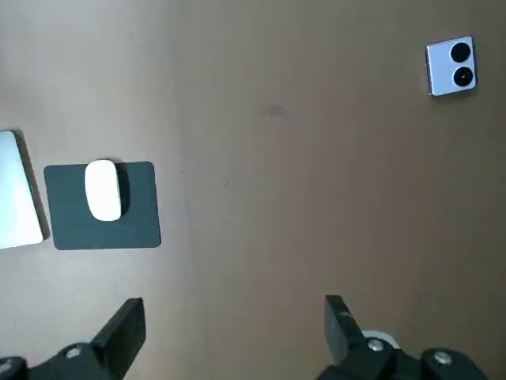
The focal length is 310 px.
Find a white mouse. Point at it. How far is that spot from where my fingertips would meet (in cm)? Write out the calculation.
Where the fingertips would meet: at (237, 298), depth ~ 15.6 cm
White mouse: at (100, 174), depth ~ 55.3 cm
Ahead = object depth - fingertip depth = 55.3 - 15.6 = 39.7 cm
Right of the fingertips ~ -26.9 cm
Down from the fingertips ~ -8.5 cm
Straight-line distance = sqrt(ahead**2 + right**2 + down**2) = sqrt(39.7**2 + (-26.9)**2 + (-8.5)**2) = 48.7 cm
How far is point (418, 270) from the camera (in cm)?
58.4
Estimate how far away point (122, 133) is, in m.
0.554
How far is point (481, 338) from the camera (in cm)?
60.3
